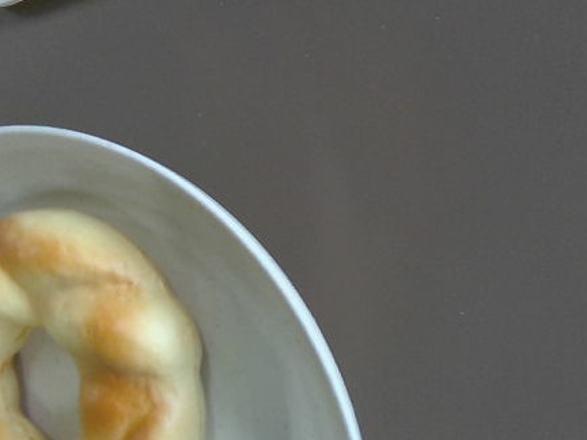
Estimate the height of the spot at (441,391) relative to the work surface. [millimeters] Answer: Its height is 0mm.
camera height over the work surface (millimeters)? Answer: It's 308mm up.
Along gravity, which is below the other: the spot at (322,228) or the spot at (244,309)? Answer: It's the spot at (322,228).
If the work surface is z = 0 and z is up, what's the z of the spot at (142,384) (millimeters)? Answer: It's 172mm up.
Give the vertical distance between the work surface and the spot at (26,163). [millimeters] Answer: It's 165mm up.
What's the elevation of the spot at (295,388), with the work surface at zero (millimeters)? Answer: It's 159mm up.
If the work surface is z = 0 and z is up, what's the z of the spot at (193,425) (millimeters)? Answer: It's 167mm up.
